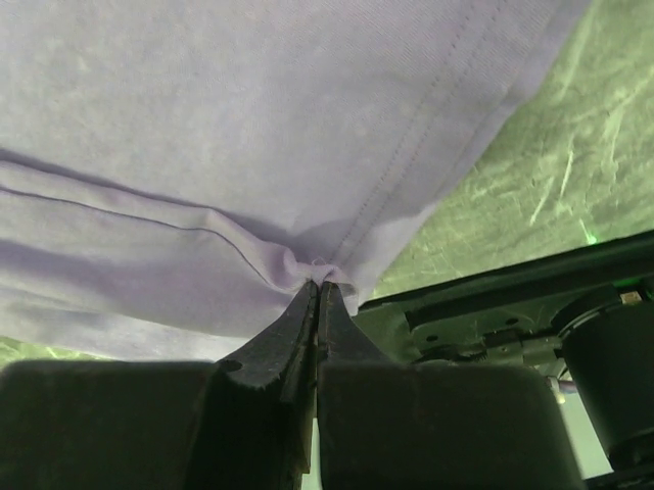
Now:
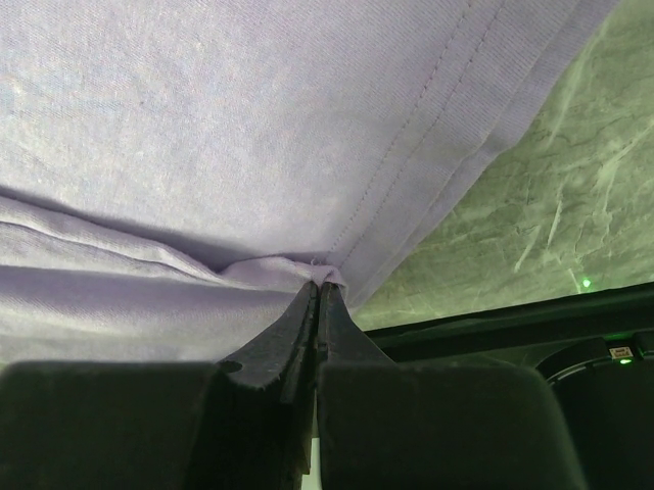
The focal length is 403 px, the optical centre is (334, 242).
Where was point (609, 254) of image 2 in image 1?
[616, 203]
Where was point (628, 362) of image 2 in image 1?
[638, 305]
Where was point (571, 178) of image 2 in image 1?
[581, 128]
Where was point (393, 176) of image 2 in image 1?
[422, 133]
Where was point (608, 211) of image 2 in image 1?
[615, 160]
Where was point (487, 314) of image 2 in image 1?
[505, 271]
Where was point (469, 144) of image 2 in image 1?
[491, 98]
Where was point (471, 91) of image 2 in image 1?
[494, 48]
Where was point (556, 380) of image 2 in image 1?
[572, 328]
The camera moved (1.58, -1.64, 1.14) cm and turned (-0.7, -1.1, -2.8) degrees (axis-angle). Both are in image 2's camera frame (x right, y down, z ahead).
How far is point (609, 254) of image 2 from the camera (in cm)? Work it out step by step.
Match in image 1: (616, 203)
Lens distortion: small
Without the rotation = (616, 203) rotated by (0.7, 1.1, 2.8) degrees = (630, 212)
Disparity in y = 212 − 254 = -42 px
Pixels from centre = 212 − 242 = -30 px
Depth = (focal length × move down − pixels from centre × move ahead) ÷ disparity = (403 × (-1.64) − (-30) × 1.14) ÷ (-42) = (-660.92 − (-34.2)) ÷ (-42) = -626.72 ÷ (-42) = 14.9 cm
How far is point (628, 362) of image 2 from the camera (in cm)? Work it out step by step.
Match in image 1: (638, 305)
Lens distortion: small
Without the rotation = (638, 305) rotated by (0.7, 1.1, 2.8) degrees = (646, 316)
Disparity in y = 316 − 362 = -46 px
Pixels from centre = 316 − 242 = 74 px
Depth = (focal length × move down − pixels from centre × move ahead) ÷ disparity = (403 × (-1.64) − 74 × 1.14) ÷ (-46) = (-660.92 − 84.36) ÷ (-46) = -745.28 ÷ (-46) = 16.2 cm
